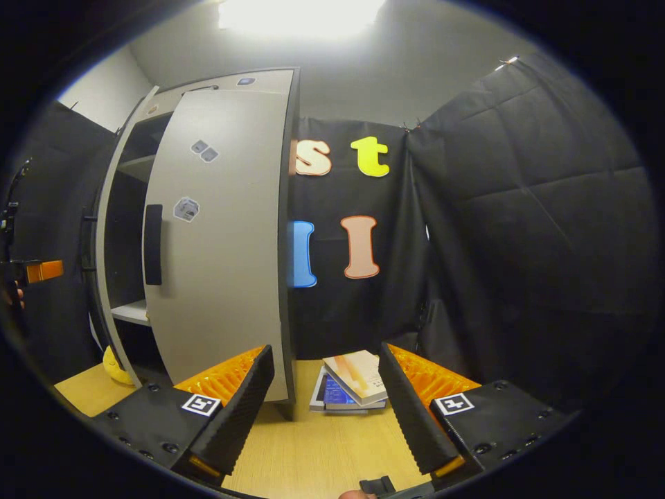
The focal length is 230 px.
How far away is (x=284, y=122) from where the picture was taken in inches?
14.72

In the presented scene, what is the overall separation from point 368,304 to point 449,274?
0.414 metres

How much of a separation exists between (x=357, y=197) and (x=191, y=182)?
2.711ft

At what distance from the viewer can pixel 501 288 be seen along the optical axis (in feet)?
1.834

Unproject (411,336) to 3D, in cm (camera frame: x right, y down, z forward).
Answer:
(40.3, 49.4, 98.5)

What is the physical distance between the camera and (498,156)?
513 millimetres

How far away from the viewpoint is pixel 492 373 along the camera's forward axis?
1.729ft

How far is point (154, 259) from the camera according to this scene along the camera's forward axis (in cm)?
26.6

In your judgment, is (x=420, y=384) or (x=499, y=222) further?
(x=499, y=222)

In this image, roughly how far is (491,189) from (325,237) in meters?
0.722

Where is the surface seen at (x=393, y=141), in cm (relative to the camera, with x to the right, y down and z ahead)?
(35.1, -69.6, 108.7)

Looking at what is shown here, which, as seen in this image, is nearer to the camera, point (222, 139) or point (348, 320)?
point (222, 139)

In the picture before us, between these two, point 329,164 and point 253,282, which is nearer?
point 253,282

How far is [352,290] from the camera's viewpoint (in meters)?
1.008

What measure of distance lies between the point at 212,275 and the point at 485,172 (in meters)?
0.854

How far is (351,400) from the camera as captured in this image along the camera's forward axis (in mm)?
462

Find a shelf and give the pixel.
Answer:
(130,312)

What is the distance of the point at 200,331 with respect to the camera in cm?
31.5
